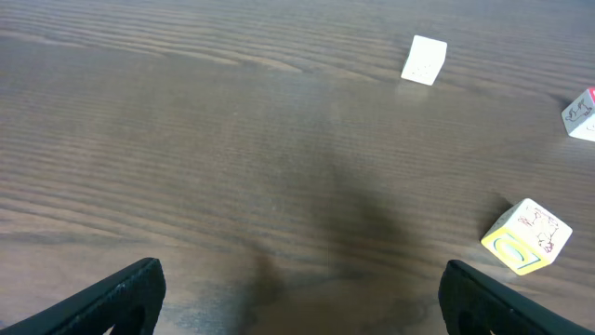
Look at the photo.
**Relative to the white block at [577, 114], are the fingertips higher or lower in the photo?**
lower

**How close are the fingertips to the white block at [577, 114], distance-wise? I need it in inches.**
about 11.7 inches

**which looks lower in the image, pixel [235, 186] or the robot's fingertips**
the robot's fingertips

